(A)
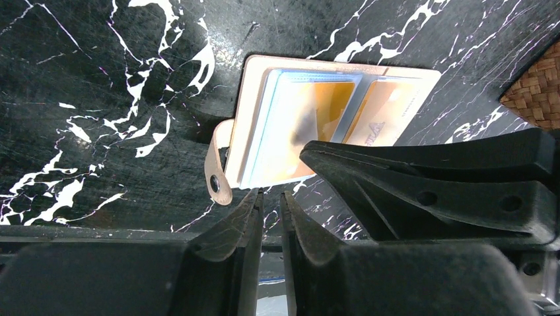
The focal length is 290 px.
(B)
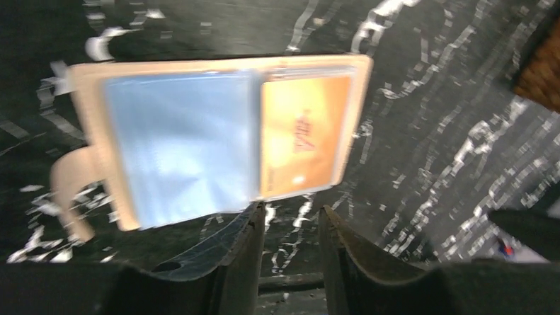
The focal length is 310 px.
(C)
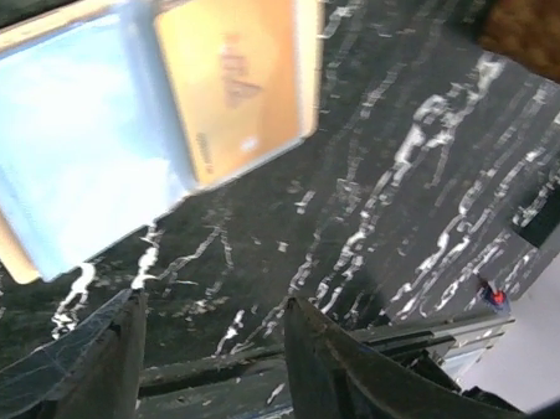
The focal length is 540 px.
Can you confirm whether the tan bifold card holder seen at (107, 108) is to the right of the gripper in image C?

No

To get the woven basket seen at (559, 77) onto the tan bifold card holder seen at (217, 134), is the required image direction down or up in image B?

Down

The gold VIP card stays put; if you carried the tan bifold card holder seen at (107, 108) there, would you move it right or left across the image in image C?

Right

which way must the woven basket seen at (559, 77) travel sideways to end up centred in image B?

Left

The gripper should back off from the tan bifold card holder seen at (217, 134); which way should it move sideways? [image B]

Right

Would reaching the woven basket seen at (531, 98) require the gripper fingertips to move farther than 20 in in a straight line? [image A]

No

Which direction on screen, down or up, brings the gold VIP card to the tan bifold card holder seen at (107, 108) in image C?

Down

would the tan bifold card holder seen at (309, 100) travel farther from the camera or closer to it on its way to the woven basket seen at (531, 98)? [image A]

Farther

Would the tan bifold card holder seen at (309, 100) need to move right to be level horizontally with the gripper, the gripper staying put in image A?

No

